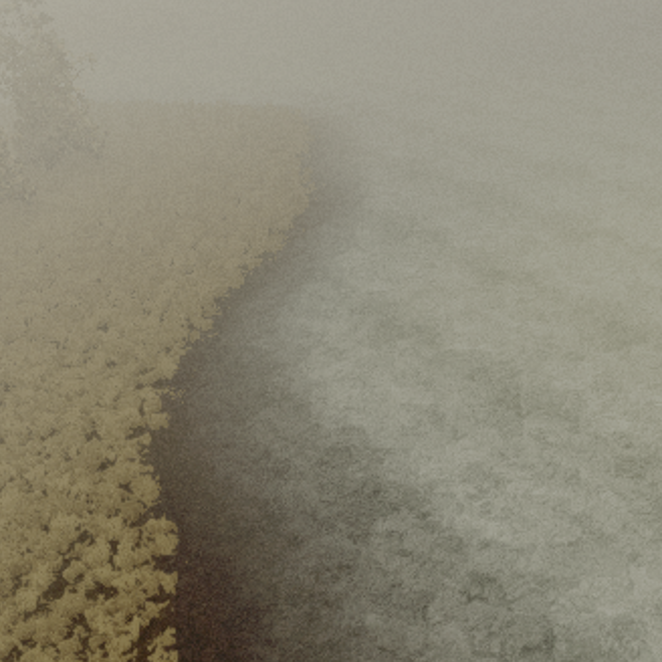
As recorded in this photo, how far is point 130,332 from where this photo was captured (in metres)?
21.1

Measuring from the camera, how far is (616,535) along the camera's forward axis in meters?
13.6

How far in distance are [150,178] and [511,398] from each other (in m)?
22.5

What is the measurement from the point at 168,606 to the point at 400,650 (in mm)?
4723

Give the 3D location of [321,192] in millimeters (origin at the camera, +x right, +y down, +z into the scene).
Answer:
(-322, -6474, 30934)

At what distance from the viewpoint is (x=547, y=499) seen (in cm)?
1458

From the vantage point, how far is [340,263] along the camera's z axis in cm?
2499

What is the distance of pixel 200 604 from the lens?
13.0 metres

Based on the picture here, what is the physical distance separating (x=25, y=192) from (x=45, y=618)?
72.8ft

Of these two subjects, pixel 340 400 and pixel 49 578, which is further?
pixel 340 400

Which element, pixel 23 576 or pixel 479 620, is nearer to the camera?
pixel 479 620

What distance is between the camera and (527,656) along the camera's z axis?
451 inches

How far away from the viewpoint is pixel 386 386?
1853 centimetres

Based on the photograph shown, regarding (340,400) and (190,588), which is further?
(340,400)

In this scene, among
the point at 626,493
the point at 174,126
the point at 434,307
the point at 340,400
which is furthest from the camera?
the point at 174,126

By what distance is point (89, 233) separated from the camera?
2826cm

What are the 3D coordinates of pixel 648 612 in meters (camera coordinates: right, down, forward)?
(6.25, 5.53, 12.01)

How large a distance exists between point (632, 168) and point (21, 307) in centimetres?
2812

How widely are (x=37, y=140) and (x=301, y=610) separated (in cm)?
3025

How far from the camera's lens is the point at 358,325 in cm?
2130

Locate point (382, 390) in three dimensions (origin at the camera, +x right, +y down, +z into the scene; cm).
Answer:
(152, 173, 1838)

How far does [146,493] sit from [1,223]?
19322mm

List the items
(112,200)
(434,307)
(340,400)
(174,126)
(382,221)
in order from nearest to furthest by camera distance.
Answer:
(340,400) < (434,307) < (382,221) < (112,200) < (174,126)
